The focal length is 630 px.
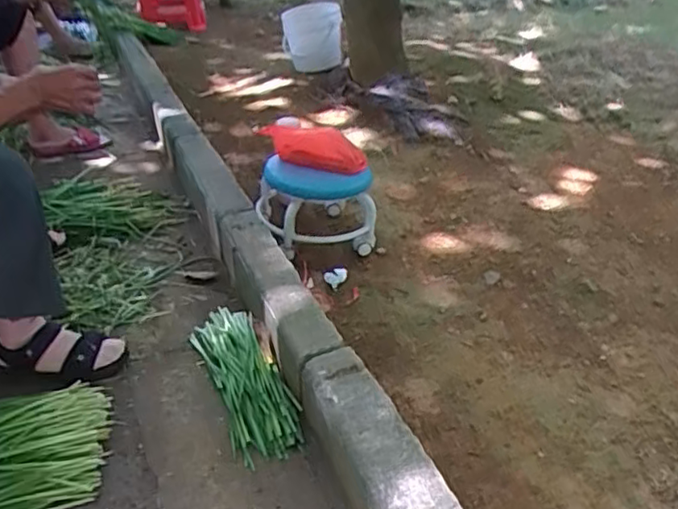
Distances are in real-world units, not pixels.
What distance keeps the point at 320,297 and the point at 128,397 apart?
1.399ft

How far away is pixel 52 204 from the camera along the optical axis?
1.603m

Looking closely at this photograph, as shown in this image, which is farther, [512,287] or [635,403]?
[512,287]

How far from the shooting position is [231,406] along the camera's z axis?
3.580ft

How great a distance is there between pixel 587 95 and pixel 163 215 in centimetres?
158.7

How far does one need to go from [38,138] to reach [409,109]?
124.4 centimetres

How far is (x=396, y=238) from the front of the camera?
60.82 inches

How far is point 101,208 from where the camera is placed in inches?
64.55

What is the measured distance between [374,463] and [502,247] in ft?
2.614

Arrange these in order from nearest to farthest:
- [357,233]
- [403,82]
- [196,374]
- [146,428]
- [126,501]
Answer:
1. [126,501]
2. [146,428]
3. [196,374]
4. [357,233]
5. [403,82]

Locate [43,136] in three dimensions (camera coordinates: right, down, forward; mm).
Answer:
(-983, -393, 2104)

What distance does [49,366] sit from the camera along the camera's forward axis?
1.127 metres

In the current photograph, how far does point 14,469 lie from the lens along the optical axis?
0.922m

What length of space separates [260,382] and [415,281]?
45.1 cm

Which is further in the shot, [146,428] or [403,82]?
[403,82]

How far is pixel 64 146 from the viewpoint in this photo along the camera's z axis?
211.9cm

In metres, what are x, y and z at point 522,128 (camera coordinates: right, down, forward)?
(0.613, -0.420, 2.104)

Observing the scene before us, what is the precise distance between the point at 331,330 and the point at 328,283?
31.0cm

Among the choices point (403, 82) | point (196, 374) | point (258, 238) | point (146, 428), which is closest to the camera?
point (146, 428)

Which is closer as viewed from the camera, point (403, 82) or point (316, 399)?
point (316, 399)

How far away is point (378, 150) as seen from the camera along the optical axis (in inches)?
76.57

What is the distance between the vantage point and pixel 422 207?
1.668 meters

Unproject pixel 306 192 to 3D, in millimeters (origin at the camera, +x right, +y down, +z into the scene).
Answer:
(-73, -140, 1417)
